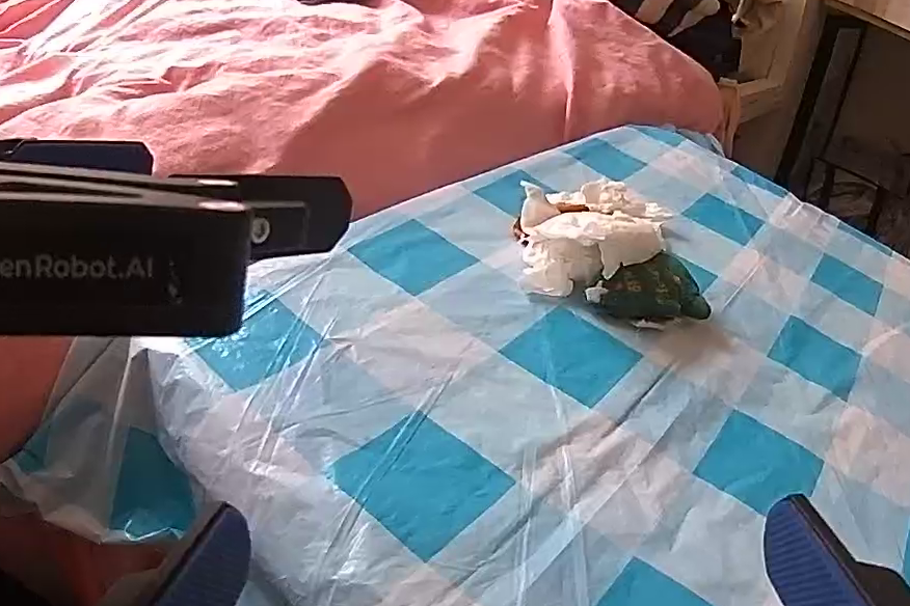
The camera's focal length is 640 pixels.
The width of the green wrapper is 3.5 centimeters.
